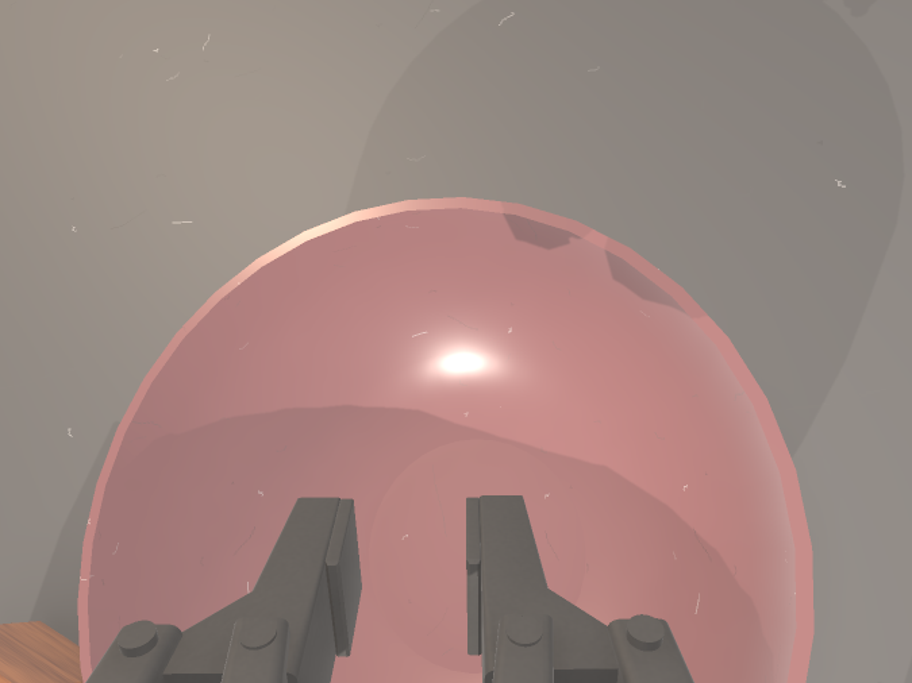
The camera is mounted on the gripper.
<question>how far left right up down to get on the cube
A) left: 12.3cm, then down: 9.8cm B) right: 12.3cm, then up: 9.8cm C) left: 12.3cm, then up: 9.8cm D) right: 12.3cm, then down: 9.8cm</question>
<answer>A</answer>
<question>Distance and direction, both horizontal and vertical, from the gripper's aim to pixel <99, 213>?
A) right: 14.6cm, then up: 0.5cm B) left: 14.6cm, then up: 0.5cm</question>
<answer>B</answer>
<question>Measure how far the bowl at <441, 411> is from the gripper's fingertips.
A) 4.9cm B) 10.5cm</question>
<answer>B</answer>
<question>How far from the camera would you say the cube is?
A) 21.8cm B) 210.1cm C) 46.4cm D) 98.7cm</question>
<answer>A</answer>
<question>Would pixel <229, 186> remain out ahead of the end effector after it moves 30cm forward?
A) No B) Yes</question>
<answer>A</answer>
